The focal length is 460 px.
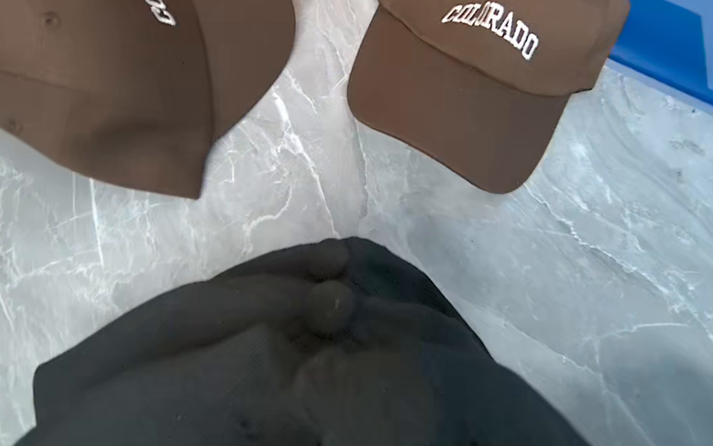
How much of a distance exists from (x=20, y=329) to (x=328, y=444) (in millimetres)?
247

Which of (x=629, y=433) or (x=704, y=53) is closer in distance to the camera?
(x=629, y=433)

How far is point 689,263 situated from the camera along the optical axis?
1.105ft

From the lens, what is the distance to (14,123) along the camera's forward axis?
0.780 feet

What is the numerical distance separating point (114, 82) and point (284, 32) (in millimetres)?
140

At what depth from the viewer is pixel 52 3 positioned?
227mm

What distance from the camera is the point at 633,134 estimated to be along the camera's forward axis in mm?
373

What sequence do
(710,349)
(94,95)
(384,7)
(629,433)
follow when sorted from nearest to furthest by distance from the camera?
(94,95) → (629,433) → (710,349) → (384,7)

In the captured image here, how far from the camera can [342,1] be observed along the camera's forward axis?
1.241 ft

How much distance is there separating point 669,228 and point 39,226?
42.4cm

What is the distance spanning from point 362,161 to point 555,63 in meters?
0.16

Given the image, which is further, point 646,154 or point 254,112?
point 646,154

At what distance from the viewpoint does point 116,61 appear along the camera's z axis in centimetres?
24.4

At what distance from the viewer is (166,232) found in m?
0.29

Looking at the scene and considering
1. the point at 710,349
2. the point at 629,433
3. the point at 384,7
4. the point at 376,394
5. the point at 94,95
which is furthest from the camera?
the point at 384,7

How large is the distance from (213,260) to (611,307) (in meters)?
0.26

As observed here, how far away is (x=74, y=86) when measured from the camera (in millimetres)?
235

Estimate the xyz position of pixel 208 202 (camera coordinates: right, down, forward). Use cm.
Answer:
(-9.5, -1.4, 29.9)

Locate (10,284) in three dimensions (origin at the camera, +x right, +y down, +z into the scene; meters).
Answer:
(-0.191, 0.030, 0.266)

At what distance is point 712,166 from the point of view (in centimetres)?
37.4

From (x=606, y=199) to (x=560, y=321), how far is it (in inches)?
4.00

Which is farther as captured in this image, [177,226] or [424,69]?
[424,69]

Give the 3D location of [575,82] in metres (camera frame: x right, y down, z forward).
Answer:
(0.174, -0.105, 0.356)
